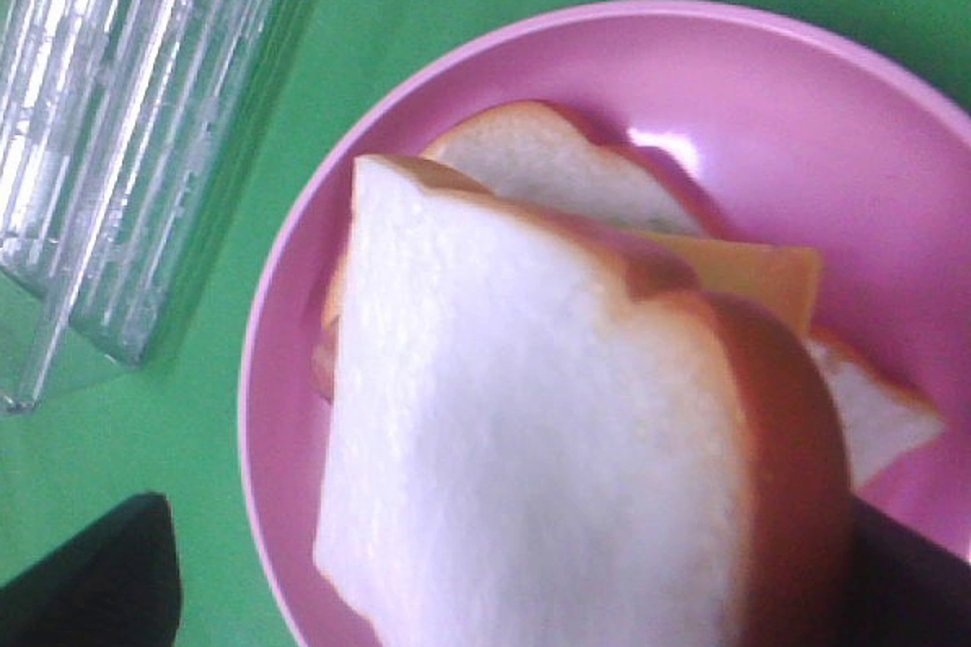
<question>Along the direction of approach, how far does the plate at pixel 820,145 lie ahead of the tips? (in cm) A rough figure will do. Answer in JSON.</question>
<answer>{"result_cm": 8}</answer>
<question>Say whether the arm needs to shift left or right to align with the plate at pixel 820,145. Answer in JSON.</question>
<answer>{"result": "right"}</answer>
